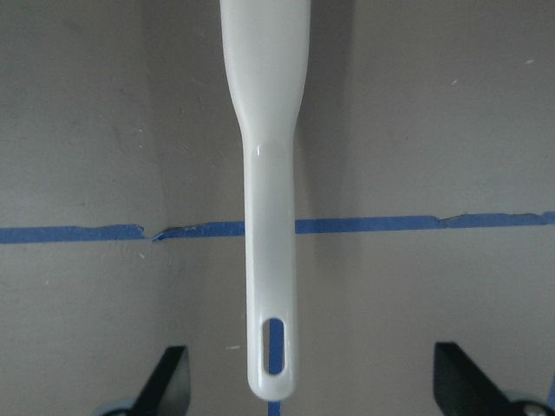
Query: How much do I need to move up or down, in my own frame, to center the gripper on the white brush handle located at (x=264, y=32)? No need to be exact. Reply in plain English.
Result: In tool coordinates, the vertical delta from the gripper's pointing axis to the white brush handle located at (x=264, y=32) is 131 millimeters up.
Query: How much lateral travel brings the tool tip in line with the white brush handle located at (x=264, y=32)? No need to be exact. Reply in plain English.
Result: The lateral shift required before the jaws line up with the white brush handle located at (x=264, y=32) is 18 millimeters to the left.
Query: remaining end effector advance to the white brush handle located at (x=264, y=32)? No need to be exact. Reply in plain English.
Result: The white brush handle located at (x=264, y=32) lies ahead of the gripper tips, along the gripper axis, by 25 millimeters.
